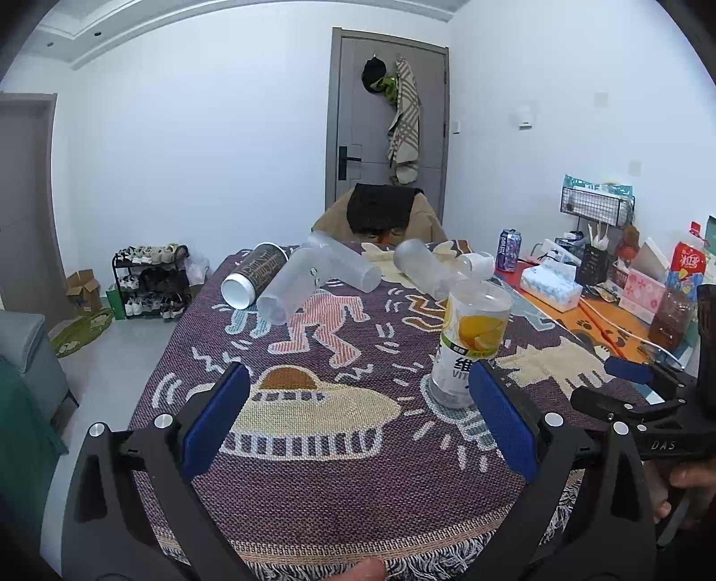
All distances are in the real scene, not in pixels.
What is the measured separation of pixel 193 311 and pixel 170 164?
1732mm

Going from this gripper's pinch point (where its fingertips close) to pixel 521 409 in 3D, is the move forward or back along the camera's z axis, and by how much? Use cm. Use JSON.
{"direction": "back", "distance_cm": 5.8}

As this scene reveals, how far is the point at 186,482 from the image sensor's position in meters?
0.04

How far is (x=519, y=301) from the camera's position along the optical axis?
20.04 inches

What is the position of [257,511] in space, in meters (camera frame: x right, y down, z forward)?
(-0.079, 0.179, 0.152)

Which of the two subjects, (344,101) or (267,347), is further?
(344,101)

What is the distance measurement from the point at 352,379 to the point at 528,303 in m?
0.42

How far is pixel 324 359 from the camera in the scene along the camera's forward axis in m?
0.34

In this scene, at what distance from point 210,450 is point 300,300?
1.248 ft

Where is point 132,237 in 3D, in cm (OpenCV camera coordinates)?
(-172.5, -37.4, 155.9)

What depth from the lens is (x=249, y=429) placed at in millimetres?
229

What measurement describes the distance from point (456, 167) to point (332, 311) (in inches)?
67.65

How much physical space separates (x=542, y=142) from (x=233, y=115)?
1.81m

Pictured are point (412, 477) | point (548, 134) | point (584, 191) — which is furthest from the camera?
point (548, 134)

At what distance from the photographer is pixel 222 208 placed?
168.1 cm

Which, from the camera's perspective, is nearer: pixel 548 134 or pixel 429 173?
pixel 548 134

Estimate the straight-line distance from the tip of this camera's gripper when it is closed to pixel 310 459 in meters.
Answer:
0.15

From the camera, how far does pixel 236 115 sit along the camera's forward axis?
144.3 centimetres

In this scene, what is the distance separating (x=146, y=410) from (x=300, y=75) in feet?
6.45

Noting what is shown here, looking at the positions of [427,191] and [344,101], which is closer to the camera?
[344,101]

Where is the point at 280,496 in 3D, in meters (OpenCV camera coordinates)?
(-0.063, 0.172, 0.170)

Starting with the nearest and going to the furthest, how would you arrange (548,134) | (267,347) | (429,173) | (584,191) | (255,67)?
(267,347), (584,191), (548,134), (255,67), (429,173)

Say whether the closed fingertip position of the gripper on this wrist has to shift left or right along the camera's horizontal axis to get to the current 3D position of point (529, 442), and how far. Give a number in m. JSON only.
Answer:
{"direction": "right", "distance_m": 0.051}

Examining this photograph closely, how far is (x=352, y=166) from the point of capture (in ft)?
5.75

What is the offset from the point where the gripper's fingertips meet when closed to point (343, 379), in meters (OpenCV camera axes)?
(-0.016, 0.073, 0.176)

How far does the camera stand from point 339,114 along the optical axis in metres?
1.58

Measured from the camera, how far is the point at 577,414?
0.753 feet
